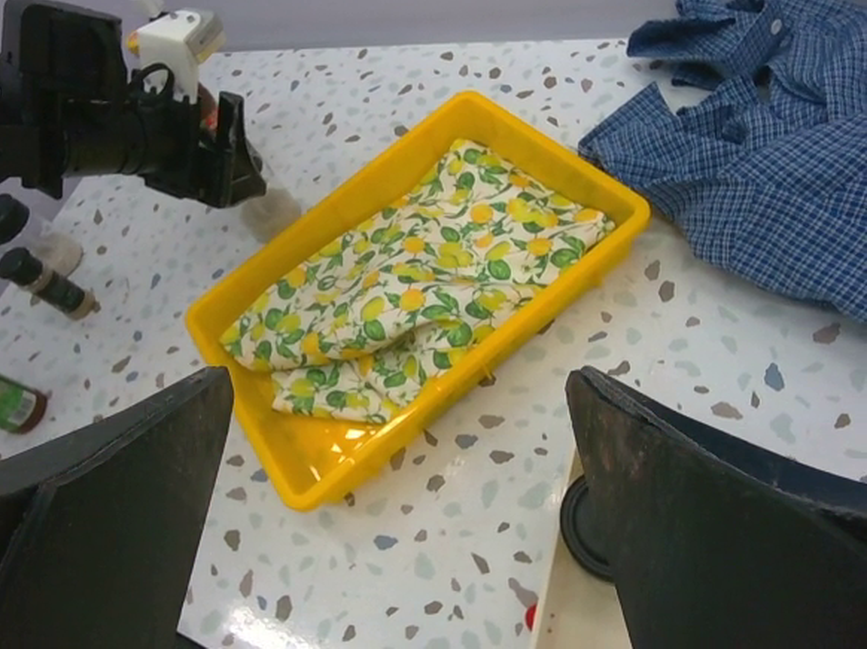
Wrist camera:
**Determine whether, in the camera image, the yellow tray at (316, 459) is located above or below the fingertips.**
below

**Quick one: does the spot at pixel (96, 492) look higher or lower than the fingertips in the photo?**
lower

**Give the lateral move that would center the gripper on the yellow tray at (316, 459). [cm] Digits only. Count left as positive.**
+7.4

